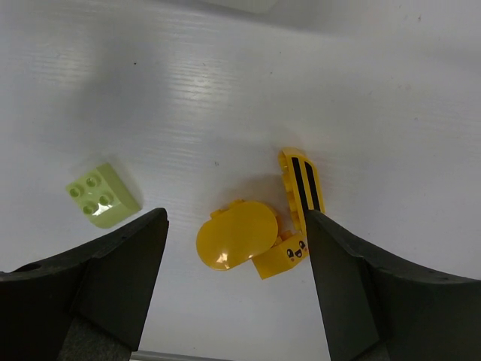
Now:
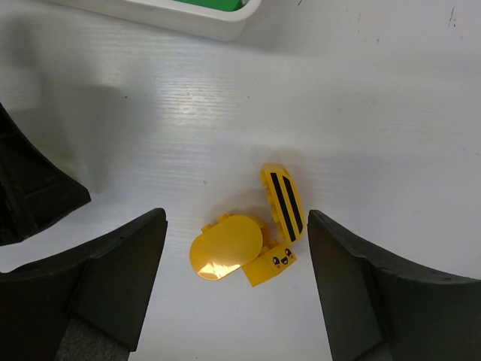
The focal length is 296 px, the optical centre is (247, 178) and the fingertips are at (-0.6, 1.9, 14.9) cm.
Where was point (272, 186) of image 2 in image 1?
[292, 172]
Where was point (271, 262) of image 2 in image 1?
[285, 254]
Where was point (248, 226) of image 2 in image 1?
[261, 215]
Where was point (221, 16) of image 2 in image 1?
out of view
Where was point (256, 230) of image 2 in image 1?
[271, 219]
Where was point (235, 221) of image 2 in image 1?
[247, 208]
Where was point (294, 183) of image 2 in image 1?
[316, 170]
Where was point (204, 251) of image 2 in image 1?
[211, 239]
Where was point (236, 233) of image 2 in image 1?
[249, 221]
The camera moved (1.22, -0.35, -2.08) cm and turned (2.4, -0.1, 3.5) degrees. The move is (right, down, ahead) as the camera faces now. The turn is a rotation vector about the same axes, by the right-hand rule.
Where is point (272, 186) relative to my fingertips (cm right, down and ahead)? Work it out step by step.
In image 1: (292, 172)
Lens distortion: small
Without the rotation = (292, 172) rotated by (-2.4, 0.1, -3.5) degrees = (292, 182)
Shift in x = 292 - 272 = 20 px
Pixels from centre = 292 - 247 = 45 px
Depth = (focal length * move right - pixels from centre * move ahead) / shift = (296 * 1.22 - 45 * (-2.08)) / 20 = (361.12 - (-93.6)) / 20 = 454.72 / 20 = 22.7 cm
Right of the camera = (x - centre x) * depth / focal length = (272 - 247) * 22.7 / 296 = 1.9 cm
Down from the camera = (y - centre y) * depth / focal length = (186 - 178) * 22.7 / 296 = 0.6 cm
From the fingertips = (right, down, depth) - fingertips = (1.9, 0.6, 22.7) - (-0.6, 1.9, 14.9) = (2.5, -1.3, 7.8) cm
Is that point where the fingertips would close? no
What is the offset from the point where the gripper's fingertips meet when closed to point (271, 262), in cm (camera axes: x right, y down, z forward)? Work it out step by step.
In image 1: (285, 254)
Lens distortion: small
Without the rotation = (285, 254) rotated by (-2.4, 0.1, -3.5) degrees = (291, 265)
Shift in x = 291 - 271 = 20 px
Pixels from centre = 291 - 247 = 44 px
Depth = (focal length * move right - pixels from centre * move ahead) / shift = (296 * 1.22 - 44 * (-2.08)) / 20 = (361.12 - (-91.52)) / 20 = 452.64 / 20 = 22.6 cm
Right of the camera = (x - centre x) * depth / focal length = (271 - 247) * 22.6 / 296 = 1.8 cm
Down from the camera = (y - centre y) * depth / focal length = (262 - 178) * 22.6 / 296 = 6.4 cm
From the fingertips = (right, down, depth) - fingertips = (1.8, 6.4, 22.6) - (-0.6, 1.9, 14.9) = (2.4, 4.5, 7.7) cm
Is that point where the fingertips would close? no
